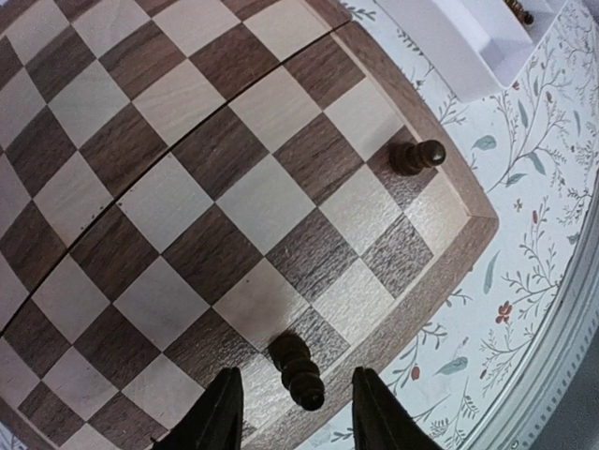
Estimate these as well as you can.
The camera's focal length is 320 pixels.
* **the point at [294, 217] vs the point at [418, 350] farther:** the point at [418, 350]
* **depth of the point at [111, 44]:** 11.2 cm
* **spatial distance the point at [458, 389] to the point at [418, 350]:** 5.9 cm
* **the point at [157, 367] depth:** 11.9 cm
